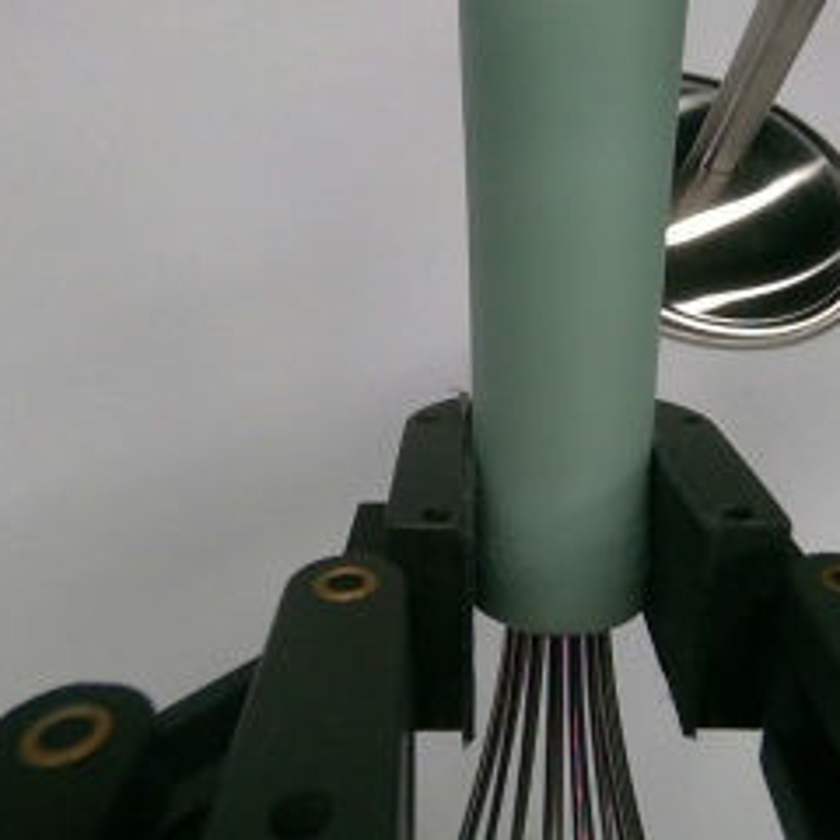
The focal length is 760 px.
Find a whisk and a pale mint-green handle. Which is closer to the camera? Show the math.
Whisk: at (558, 677), depth ≈ 9.5 cm
Pale mint-green handle: at (568, 61), depth ≈ 7.2 cm
Compare the depths: 7.2 < 9.5
Answer: pale mint-green handle
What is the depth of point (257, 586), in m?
0.207
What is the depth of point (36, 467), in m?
0.217
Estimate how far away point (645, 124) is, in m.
0.077
